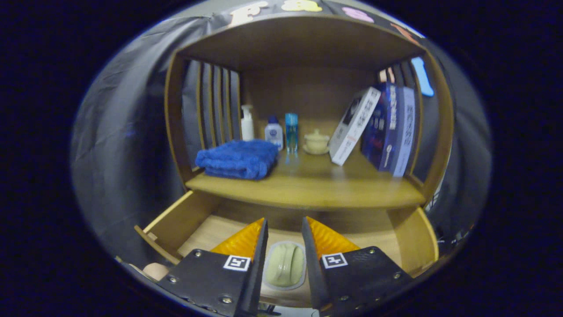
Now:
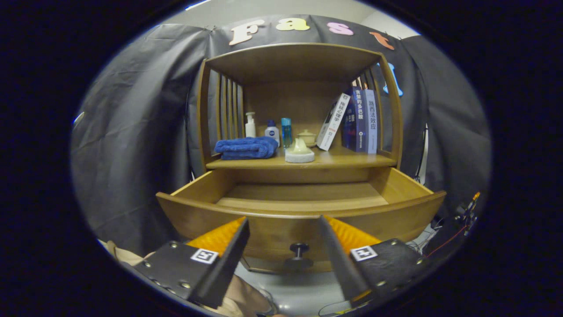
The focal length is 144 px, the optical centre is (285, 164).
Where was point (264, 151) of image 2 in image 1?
[253, 172]
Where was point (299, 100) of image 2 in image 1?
[311, 89]
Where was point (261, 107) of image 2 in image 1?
[262, 97]
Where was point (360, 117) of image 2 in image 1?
[392, 126]
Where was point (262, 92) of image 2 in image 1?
[264, 78]
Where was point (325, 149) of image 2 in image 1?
[339, 164]
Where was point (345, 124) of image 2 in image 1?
[369, 130]
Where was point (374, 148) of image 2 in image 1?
[402, 170]
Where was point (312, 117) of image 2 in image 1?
[326, 113]
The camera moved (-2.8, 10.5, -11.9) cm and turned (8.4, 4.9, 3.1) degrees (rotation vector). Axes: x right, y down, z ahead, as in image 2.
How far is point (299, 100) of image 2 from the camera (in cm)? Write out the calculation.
Match in image 1: (311, 89)
Lens distortion: too large to triangulate
Estimated depth ≈ 61.3 cm
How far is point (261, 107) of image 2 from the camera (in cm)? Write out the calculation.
Match in image 1: (262, 97)
Lens distortion: too large to triangulate
Estimated depth ≈ 63.7 cm
